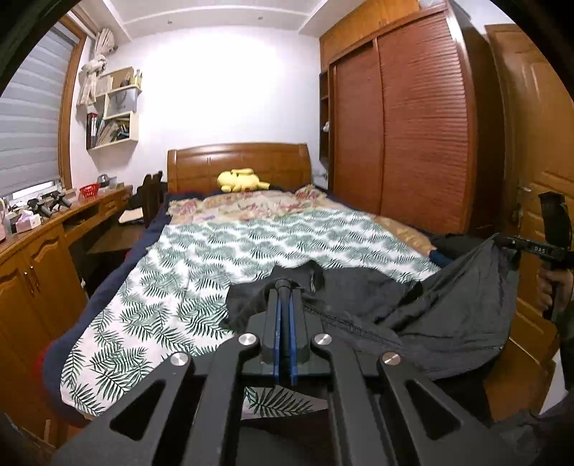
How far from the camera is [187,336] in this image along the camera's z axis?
1.456 ft

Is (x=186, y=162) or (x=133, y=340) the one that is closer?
(x=133, y=340)

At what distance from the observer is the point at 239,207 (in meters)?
1.694

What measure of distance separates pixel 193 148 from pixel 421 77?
2.005m

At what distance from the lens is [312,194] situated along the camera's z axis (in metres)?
1.990

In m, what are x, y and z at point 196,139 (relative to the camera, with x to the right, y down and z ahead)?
(-0.890, -0.987, 1.917)

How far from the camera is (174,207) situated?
5.258 ft

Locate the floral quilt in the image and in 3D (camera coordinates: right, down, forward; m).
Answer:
[248, 206], at (-0.292, -0.250, 1.705)

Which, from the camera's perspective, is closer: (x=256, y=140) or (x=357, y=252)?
(x=357, y=252)

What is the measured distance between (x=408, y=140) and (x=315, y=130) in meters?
1.393

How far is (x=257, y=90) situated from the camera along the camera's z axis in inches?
75.95

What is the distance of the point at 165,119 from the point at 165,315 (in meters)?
2.065

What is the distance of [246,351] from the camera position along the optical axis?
72 mm

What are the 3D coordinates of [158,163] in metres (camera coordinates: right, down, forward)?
(-1.279, -0.751, 1.869)

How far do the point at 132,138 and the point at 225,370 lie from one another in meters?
2.302

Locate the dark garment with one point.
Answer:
(377, 298)

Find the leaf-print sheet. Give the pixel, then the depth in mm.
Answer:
(201, 272), 733 mm

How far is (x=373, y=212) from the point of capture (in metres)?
1.517

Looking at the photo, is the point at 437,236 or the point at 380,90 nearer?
the point at 437,236

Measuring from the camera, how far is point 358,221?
114.6 centimetres
